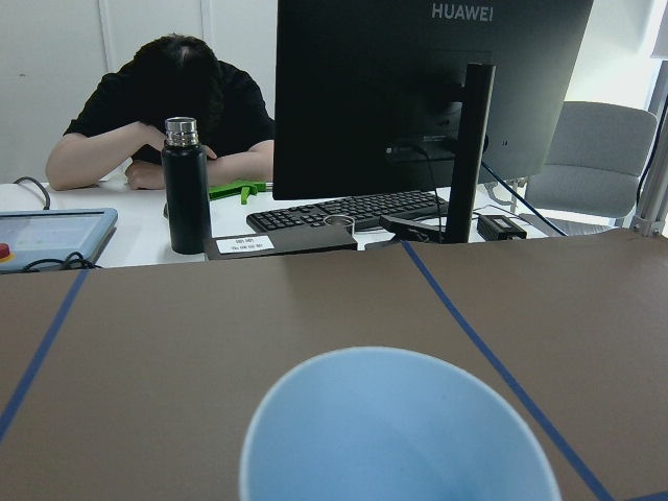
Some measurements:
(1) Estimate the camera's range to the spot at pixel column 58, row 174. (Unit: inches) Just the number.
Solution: 42.1
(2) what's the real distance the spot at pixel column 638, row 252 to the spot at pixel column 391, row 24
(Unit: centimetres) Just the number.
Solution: 45.4
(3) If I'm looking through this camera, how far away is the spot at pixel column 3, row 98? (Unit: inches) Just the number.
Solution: 78.8
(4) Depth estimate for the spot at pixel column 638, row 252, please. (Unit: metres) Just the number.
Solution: 0.659
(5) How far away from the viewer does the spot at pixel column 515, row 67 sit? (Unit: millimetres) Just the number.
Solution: 737
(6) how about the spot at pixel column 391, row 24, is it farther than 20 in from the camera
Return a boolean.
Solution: True
